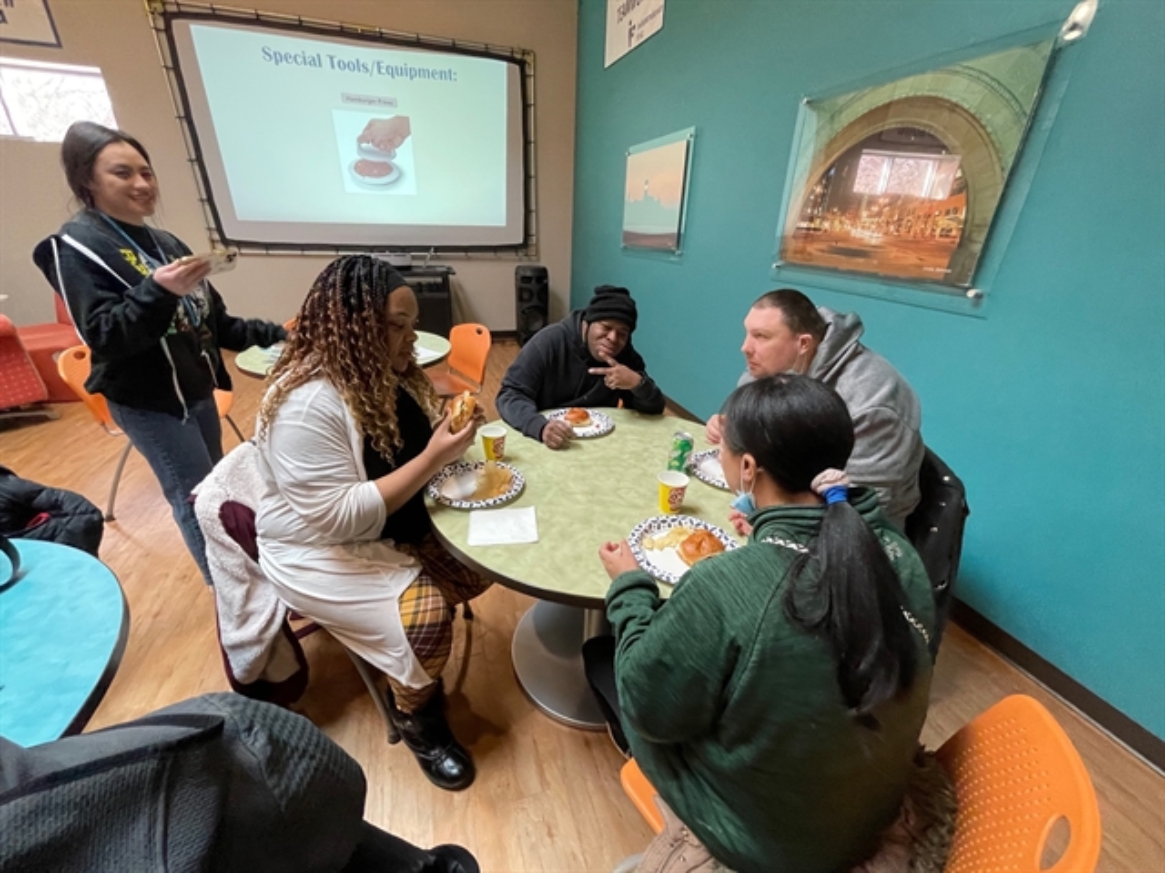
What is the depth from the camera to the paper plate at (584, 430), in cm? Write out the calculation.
Opposite edges: (548, 420), (614, 421)
True span across the view ≈ 21.8 cm
Span in the image = √((614 - 548)² + (421 - 420)²) = 66 px
Focal length ≈ 490 px
Distance from the camera = focal length × true span / span in the image = 490 × 21.8 / 66 = 161.8 cm
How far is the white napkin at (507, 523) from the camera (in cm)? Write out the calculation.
Opposite edges: (468, 529), (536, 524)
True span across the view ≈ 15.1 cm
Span in the image = √((536 - 468)² + (529 - 524)²) = 68 px
Distance from the camera = focal length × true span / span in the image = 490 × 15.1 / 68 = 108.8 cm
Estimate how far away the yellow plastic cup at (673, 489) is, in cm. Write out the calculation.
Opposite edges: (673, 470), (673, 513)
True span across the view ≈ 10.1 cm
Span in the image = 513 - 470 = 43 px
Distance from the camera = focal length × true span / span in the image = 490 × 10.1 / 43 = 115.1 cm
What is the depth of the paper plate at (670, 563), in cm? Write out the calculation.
Opposite edges: (642, 569), (717, 525)
True span across the view ≈ 17.9 cm
Span in the image = √((717 - 642)² + (569 - 525)²) = 87 px
Distance from the camera = focal length × true span / span in the image = 490 × 17.9 / 87 = 100.8 cm
